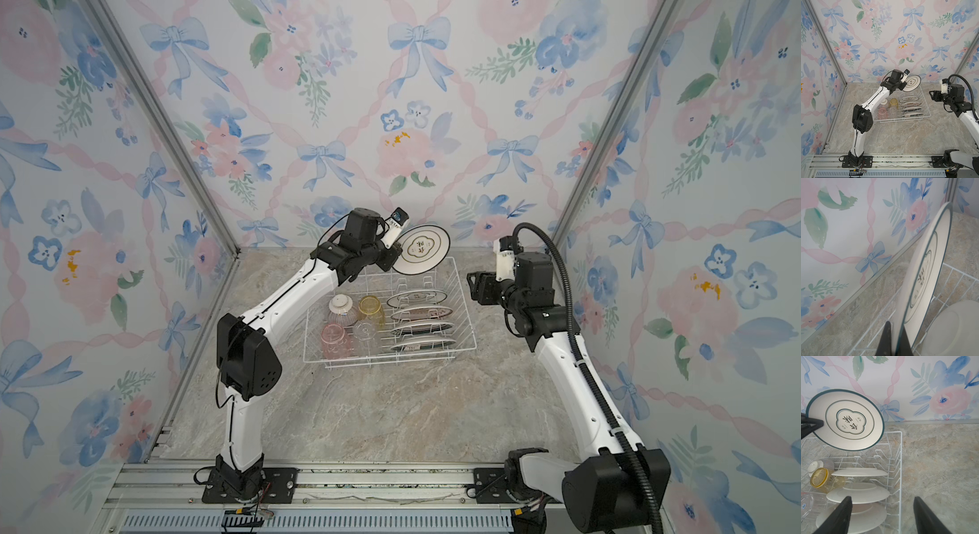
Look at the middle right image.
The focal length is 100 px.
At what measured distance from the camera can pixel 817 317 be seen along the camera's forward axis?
0.371 m

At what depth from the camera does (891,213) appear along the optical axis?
362 millimetres

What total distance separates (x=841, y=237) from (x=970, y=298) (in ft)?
1.398

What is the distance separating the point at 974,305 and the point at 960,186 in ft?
1.773

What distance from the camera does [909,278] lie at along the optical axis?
6.6 centimetres

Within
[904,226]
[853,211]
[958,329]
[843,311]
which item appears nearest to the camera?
[958,329]

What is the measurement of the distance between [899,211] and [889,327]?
389 millimetres

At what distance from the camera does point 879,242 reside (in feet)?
1.287

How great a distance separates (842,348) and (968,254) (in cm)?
54.9

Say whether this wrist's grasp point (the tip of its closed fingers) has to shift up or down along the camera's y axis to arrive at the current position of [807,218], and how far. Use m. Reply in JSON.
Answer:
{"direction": "up", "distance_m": 0.153}

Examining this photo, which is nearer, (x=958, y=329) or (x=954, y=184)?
(x=958, y=329)

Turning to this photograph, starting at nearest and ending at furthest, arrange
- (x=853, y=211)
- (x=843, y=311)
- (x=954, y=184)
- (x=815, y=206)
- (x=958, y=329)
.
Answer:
(x=958, y=329) < (x=815, y=206) < (x=853, y=211) < (x=843, y=311) < (x=954, y=184)

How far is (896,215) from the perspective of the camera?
0.380 meters

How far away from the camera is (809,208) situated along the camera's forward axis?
0.221 meters

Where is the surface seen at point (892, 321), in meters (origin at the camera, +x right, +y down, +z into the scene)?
(0.007, 0.169, 0.328)

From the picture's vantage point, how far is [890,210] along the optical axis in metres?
0.355

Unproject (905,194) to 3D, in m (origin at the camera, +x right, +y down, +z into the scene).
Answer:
(0.057, -0.244, 0.362)

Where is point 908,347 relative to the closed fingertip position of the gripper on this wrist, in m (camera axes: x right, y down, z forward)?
(0.011, -0.004, -0.030)

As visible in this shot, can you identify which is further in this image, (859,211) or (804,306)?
(804,306)

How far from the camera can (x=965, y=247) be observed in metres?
0.397

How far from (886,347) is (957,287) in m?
0.349

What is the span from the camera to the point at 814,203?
8.77 inches

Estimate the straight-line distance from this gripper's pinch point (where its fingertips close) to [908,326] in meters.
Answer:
0.051

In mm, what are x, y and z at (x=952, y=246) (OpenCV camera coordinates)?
(263, -78, 412)

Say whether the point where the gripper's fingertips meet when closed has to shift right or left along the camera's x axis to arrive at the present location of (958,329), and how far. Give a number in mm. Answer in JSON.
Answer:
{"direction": "right", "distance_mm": 122}

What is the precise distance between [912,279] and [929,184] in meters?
0.497
